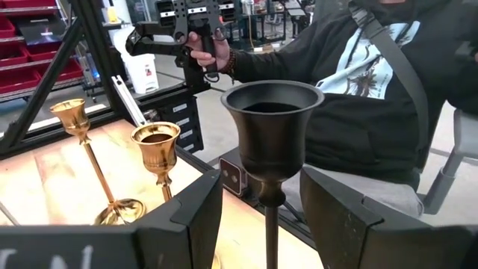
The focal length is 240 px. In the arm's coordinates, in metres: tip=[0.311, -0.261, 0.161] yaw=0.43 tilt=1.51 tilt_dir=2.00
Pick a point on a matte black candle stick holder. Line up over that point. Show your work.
Matte black candle stick holder: pixel (272, 122)
Going straight down, the gripper lands at: (263, 178)
Gap right in the image ≈ 0.003 m
Gap up in the image ≈ -0.025 m (measured parallel to the ground, though from here the point appears above the landing spot)
Image right, in the arm's axes = (cos(yaw), sin(yaw)) = (cos(0.43), sin(0.43)) = (0.909, 0.417)
Image up, in the arm's axes = (-sin(yaw), cos(yaw)) = (-0.417, 0.909)
Move = gap right · image right + gap up · image up = 0.003 · (0.909, 0.417) + (-0.025) · (-0.417, 0.909) = (0.013, -0.021) m
Target = tip + move = (0.311, -0.261) + (0.013, -0.021) = (0.324, -0.282) m
Length of the move = √(0.013² + (-0.021)²) = 0.025 m
Already lined up (within 0.02 m)? 0.025 ≥ 0.02, so no
